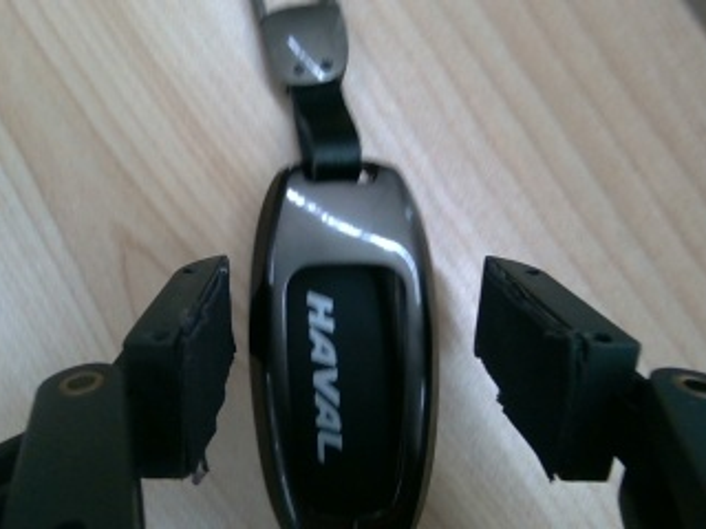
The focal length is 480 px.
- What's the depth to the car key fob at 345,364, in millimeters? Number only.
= 107
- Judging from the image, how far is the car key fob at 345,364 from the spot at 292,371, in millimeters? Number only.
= 12
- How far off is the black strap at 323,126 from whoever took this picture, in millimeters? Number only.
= 107
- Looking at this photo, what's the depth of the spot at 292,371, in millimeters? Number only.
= 104
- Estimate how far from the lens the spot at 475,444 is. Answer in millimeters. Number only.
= 122
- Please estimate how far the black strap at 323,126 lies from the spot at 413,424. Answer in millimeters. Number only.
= 69
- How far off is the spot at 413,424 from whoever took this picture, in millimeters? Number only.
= 107
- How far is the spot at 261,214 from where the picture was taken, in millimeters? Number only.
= 107
